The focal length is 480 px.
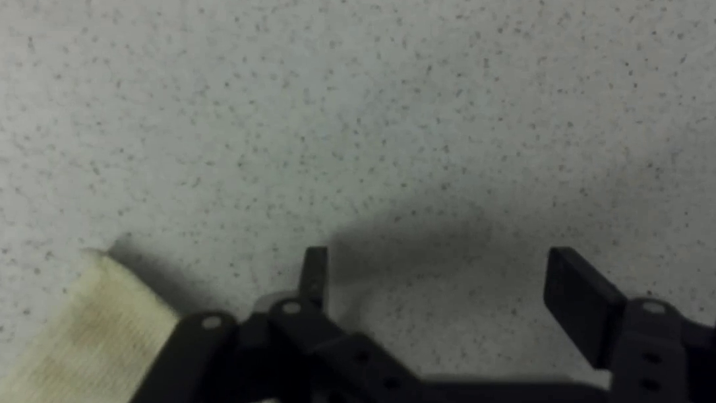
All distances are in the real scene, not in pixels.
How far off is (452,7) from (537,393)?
0.123 meters

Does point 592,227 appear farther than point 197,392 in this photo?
Yes

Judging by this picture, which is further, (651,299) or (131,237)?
(131,237)

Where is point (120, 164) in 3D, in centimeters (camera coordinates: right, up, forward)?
(-7.5, 1.2, 15.1)

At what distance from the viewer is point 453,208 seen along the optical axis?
7.03 inches

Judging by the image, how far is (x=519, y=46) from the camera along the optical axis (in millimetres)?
172

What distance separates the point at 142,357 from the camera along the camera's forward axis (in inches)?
6.49

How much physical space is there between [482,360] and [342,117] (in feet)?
0.368

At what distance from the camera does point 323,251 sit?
153mm

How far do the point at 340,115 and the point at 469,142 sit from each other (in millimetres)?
48

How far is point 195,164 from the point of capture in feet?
0.511

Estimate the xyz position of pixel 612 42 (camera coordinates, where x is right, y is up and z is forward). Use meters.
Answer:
(0.092, 0.058, 0.179)

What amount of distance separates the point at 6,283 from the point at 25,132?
49 millimetres

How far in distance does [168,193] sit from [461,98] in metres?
0.104

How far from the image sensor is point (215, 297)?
166 mm

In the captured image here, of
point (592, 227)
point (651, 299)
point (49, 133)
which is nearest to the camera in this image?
point (651, 299)

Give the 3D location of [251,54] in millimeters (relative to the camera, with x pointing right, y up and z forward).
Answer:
(-34, 46, 152)

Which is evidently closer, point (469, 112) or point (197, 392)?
point (197, 392)

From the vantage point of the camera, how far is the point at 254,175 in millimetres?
160

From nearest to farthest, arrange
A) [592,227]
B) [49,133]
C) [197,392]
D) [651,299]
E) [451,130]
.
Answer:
[197,392] < [651,299] < [49,133] < [451,130] < [592,227]

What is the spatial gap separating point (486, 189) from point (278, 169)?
0.077m

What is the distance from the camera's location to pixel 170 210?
0.157 meters

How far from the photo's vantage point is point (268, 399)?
0.385 ft
